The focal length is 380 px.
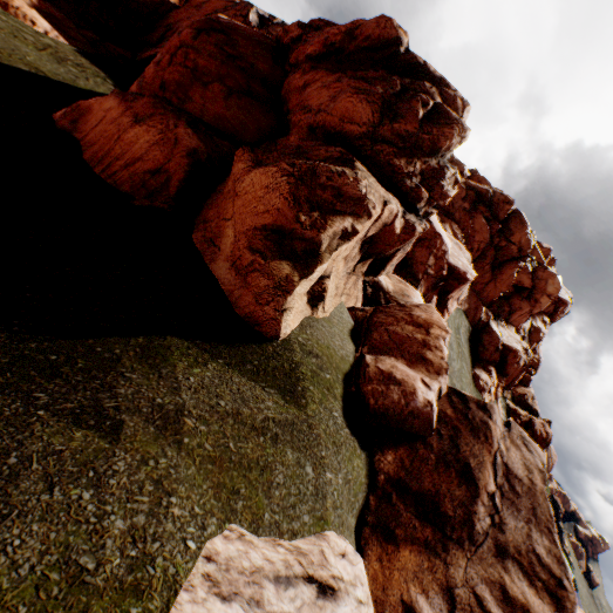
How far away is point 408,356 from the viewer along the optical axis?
7085mm

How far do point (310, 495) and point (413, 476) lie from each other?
6.13 feet

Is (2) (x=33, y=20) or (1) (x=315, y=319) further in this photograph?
(2) (x=33, y=20)

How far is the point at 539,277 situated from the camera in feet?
186

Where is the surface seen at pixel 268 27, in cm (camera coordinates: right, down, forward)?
(-297, -2220, 2849)

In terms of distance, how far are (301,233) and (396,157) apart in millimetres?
3580

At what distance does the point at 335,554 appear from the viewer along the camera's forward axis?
381 centimetres

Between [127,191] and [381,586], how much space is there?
33.7ft

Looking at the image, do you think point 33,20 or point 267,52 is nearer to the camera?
point 267,52

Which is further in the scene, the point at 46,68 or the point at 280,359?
the point at 46,68

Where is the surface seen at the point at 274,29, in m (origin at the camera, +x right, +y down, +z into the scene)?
(-2.44, -21.39, 27.71)

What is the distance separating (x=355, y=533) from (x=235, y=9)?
35.2 meters

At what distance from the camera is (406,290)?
1109 centimetres

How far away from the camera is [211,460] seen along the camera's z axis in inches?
146

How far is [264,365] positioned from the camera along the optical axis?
17.3ft

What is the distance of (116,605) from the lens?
2.57m

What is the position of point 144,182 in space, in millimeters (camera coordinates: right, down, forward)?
(-4326, -3345, 9768)

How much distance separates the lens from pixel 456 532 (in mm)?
5081

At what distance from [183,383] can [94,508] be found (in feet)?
5.03

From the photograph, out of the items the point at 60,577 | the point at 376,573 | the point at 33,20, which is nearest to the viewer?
the point at 60,577

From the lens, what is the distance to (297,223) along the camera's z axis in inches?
255

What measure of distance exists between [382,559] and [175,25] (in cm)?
3637

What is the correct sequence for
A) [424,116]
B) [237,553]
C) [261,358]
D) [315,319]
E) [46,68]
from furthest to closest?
[46,68], [424,116], [315,319], [261,358], [237,553]
